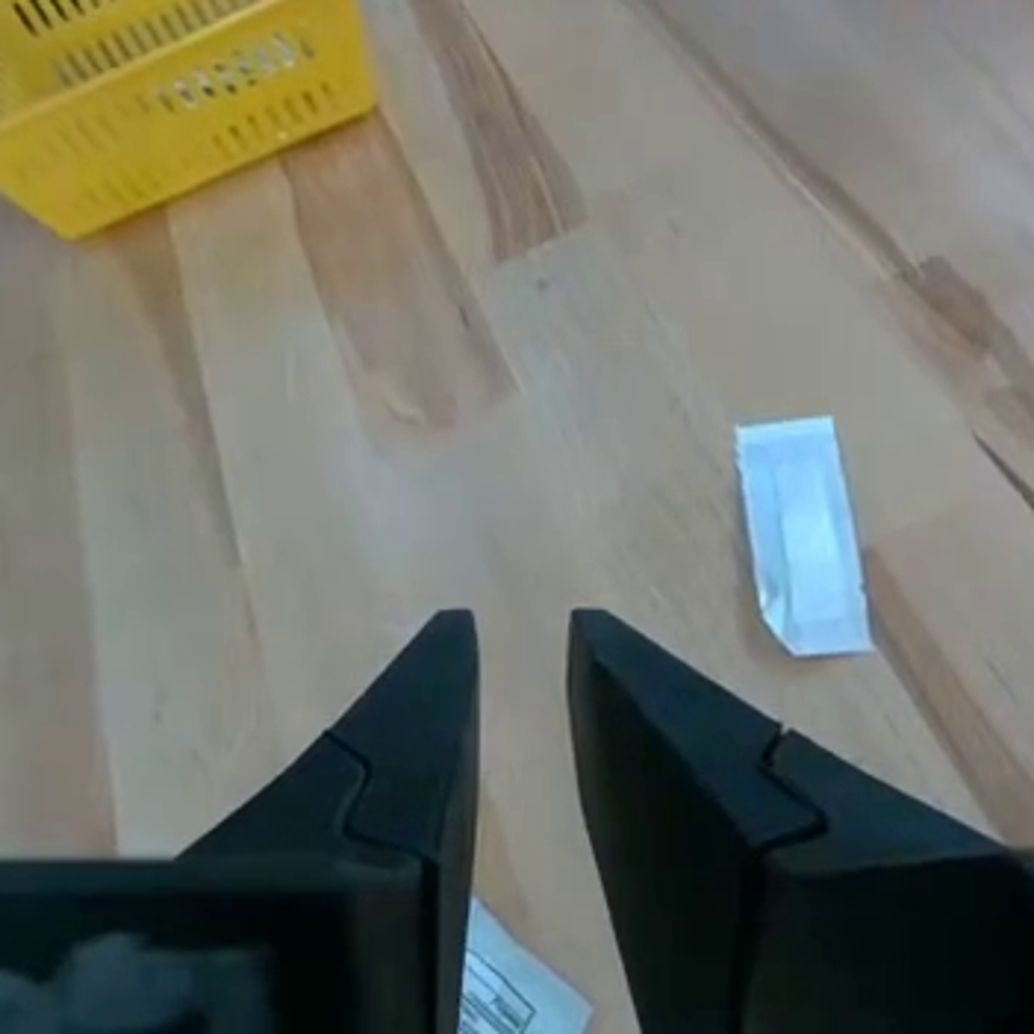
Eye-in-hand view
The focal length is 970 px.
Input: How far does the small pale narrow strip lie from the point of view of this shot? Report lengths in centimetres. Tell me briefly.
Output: It's 21.4 cm away.
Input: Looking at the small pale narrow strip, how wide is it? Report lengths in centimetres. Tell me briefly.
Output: Approximately 2.4 cm.
